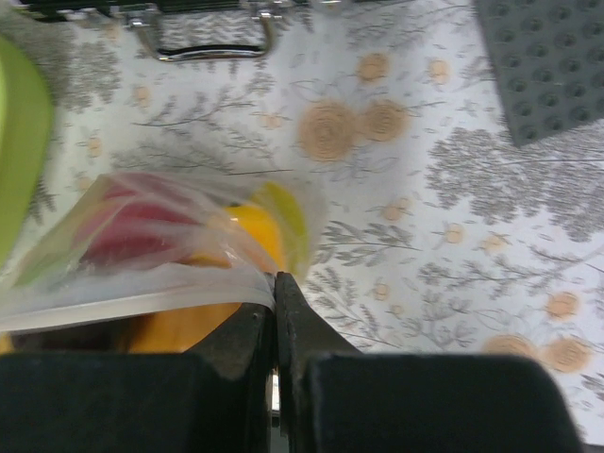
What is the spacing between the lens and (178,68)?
1.039 feet

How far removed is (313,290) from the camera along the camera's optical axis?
330 millimetres

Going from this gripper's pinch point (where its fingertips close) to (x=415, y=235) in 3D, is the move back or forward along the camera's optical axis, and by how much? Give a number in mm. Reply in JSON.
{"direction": "forward", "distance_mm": 164}

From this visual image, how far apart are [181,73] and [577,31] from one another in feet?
0.887

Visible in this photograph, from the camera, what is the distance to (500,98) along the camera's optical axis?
28.5cm

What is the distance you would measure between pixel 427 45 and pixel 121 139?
0.248 meters

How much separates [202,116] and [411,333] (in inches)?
9.36

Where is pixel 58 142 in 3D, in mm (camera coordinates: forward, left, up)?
(341, 211, 73)

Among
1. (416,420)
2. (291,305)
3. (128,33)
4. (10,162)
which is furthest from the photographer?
(128,33)

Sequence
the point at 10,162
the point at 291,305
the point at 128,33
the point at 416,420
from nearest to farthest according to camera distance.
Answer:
the point at 416,420
the point at 291,305
the point at 10,162
the point at 128,33

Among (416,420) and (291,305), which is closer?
(416,420)

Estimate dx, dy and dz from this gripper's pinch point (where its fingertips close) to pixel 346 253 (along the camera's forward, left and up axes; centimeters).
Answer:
(17.3, -4.4, -0.1)

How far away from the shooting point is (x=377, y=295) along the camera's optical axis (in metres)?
0.324

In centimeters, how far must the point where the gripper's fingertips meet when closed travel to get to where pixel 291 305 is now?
4.1

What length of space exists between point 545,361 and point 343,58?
271 millimetres

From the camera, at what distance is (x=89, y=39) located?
0.323 meters

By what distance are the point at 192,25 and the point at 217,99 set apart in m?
0.059

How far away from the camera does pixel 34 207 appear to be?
0.354 metres

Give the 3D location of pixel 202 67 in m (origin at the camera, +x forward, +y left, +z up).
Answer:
(0.314, 0.078, 0.124)

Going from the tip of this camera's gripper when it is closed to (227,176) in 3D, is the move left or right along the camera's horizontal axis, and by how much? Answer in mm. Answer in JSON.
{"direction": "left", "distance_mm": 50}

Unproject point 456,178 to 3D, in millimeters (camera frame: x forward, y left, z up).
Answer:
(302, -111, 34)

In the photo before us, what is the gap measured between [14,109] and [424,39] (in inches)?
11.38

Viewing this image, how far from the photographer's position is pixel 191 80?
0.317 meters

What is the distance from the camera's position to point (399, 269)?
1.044ft

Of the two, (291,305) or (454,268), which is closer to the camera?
(291,305)

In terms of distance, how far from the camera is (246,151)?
32.0 centimetres

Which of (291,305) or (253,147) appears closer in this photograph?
(291,305)
